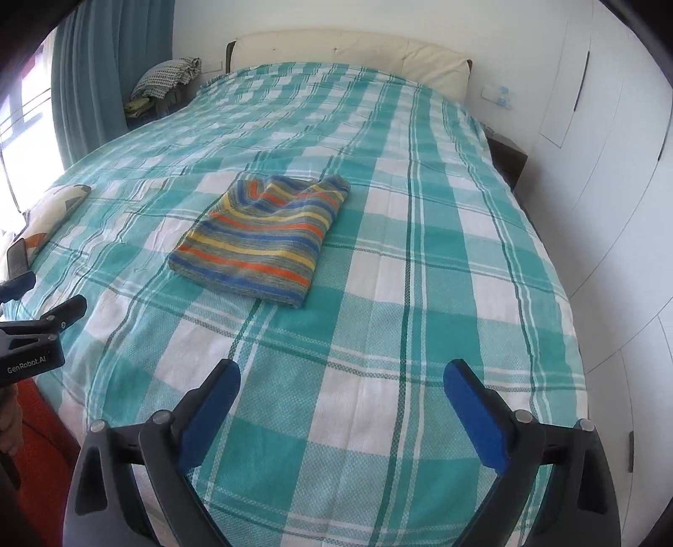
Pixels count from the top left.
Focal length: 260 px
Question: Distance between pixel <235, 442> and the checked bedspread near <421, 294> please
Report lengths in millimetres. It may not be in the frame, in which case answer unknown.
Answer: 272 millimetres

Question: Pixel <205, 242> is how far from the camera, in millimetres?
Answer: 316 millimetres

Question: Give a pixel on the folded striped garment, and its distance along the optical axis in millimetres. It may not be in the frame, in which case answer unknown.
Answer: <263, 237>, 333 millimetres

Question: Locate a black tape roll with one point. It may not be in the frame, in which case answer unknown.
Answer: unknown

